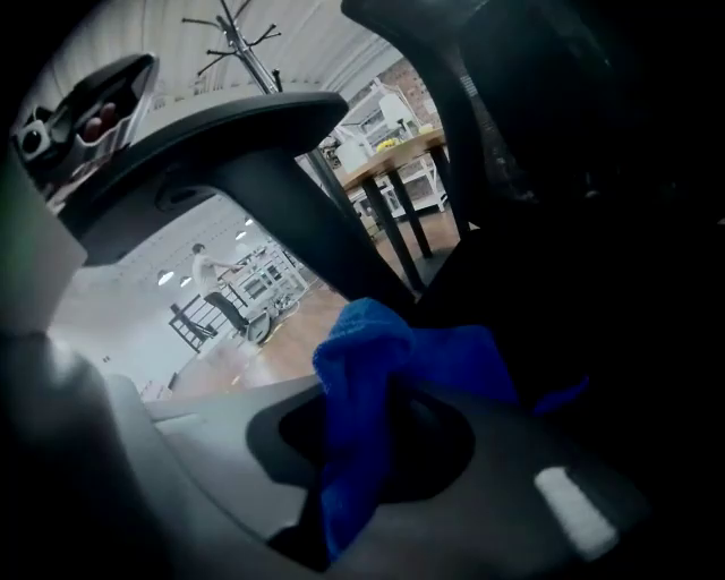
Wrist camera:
Q: Compute the norm of the vector from the blue cloth @ x=381, y=380 to the surface at x=221, y=170.
A: The real-world distance between the blue cloth @ x=381, y=380 and the surface at x=221, y=170 is approximately 165 millimetres.
Q: How far is the blue cloth @ x=381, y=380 from where the picture was taken?
A: From the lens, the blue cloth @ x=381, y=380 is about 88 millimetres away.
Q: i need the depth for the surface at x=221, y=170
A: The distance from the camera to the surface at x=221, y=170 is 80 millimetres.
